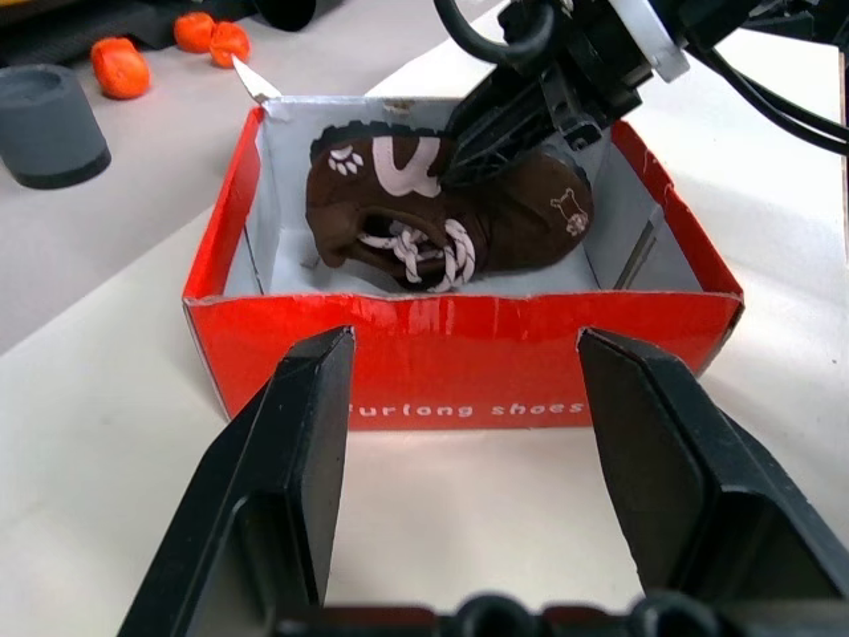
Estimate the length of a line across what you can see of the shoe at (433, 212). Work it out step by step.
Actual size ~ 14.2 cm
Endpoints: (307, 194), (584, 234)
Size in the image = sqrt((584 - 307)**2 + (234 - 194)**2) = 280 px
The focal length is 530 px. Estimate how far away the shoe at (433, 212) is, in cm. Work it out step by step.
Depth = focal length * actual size / size in the image = 530 * 14.2 / 280 = 26.9 cm
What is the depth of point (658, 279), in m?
0.23
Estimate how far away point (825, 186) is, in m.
0.36
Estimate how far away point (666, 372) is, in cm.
7.5
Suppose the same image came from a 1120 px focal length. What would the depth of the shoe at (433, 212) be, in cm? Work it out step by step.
Depth = focal length * actual size / size in the image = 1120 * 14.2 / 280 = 56.8 cm
